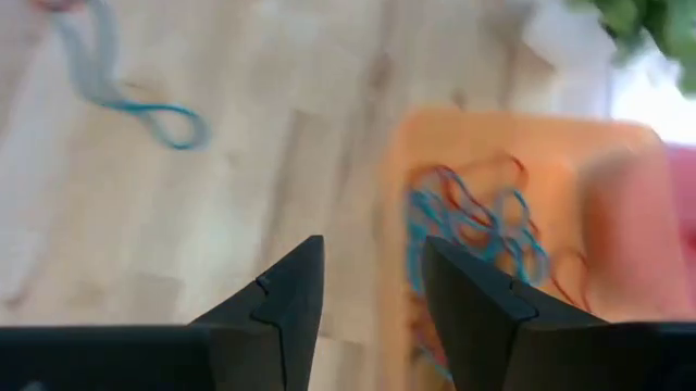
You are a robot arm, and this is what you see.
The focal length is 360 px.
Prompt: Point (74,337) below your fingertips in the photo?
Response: Yes.

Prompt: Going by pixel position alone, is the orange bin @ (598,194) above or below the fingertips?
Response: The orange bin @ (598,194) appears above the fingertips in the image.

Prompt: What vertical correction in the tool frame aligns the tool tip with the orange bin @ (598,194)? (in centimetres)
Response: Go 4.4 cm down.

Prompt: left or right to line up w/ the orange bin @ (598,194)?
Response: Right, I think.

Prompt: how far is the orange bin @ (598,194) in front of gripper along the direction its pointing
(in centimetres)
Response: 16.7 cm along the approach axis.

